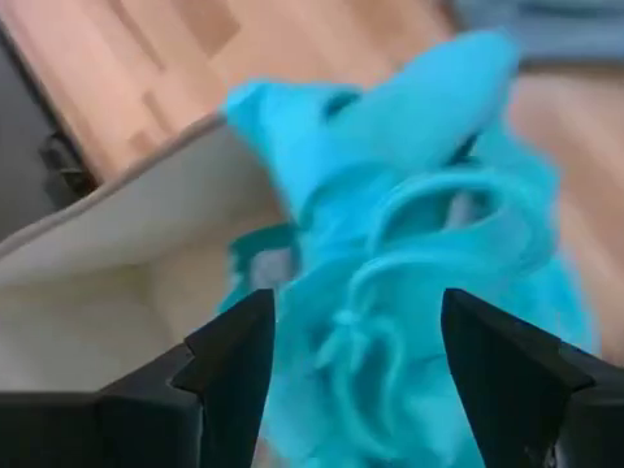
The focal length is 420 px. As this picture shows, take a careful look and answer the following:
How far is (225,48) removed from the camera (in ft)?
1.385

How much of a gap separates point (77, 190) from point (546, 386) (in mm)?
527

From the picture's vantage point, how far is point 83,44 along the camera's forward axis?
0.477m

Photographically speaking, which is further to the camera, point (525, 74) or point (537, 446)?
point (525, 74)

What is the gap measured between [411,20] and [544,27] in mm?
107

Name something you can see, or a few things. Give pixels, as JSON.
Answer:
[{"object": "bunched turquoise cloth", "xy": [402, 247]}]

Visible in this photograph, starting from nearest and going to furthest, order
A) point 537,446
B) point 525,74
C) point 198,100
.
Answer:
point 537,446 < point 525,74 < point 198,100

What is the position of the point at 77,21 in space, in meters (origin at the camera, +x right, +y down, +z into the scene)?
(-0.268, -0.242, 0.478)

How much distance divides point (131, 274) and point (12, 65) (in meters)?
0.317

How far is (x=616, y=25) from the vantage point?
287 mm

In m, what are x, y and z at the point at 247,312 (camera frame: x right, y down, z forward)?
(-0.013, 0.016, 0.088)

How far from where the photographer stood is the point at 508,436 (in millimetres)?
73

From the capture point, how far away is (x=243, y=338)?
0.252ft

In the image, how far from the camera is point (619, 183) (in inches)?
12.72

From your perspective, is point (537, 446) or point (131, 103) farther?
point (131, 103)

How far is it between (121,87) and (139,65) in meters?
0.033

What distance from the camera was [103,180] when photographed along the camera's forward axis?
0.479 m

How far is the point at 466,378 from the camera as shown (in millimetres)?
89
